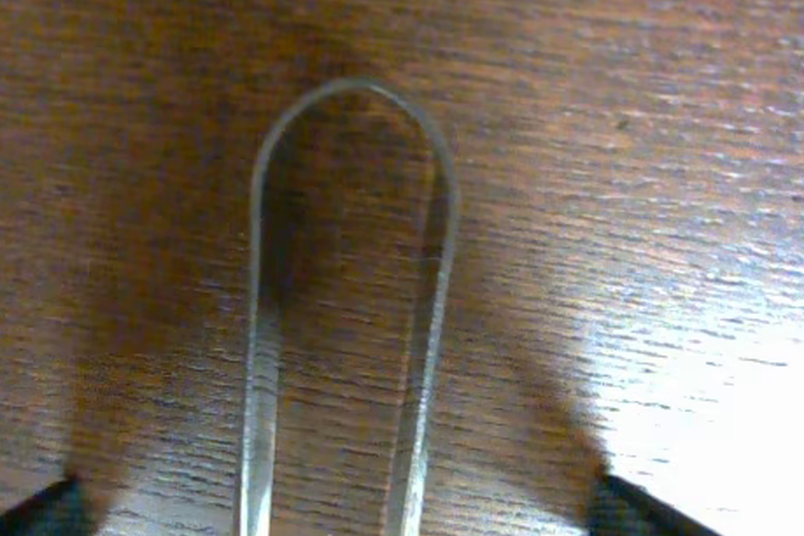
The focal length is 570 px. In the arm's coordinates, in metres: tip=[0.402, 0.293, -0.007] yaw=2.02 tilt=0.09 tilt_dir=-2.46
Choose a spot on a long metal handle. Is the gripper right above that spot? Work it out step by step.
Long metal handle: at (268, 253)
Where the gripper would land: (337, 500)
Offset right in the picture ~ -0.010 m
Offset up in the picture ~ 0.044 m
Picture right, in the arm's axes = (cos(yaw), sin(yaw)) = (cos(2.02), sin(2.02)) = (-0.434, 0.901)
Picture up, in the arm's axes = (-sin(yaw), cos(yaw)) = (-0.901, -0.434)
Move = offset right * picture right + offset up * picture up = -0.010 * (-0.434, 0.901) + 0.044 * (-0.901, -0.434) = (-0.035, -0.028) m
Goal = tip + move = (0.402, 0.293) + (-0.035, -0.028) = (0.367, 0.265) m
Distance to move = sqrt((-0.035)**2 + (-0.028)**2) = 0.045 m
Lined up (within 0.02 m)? 0.045 >= 0.02, so no
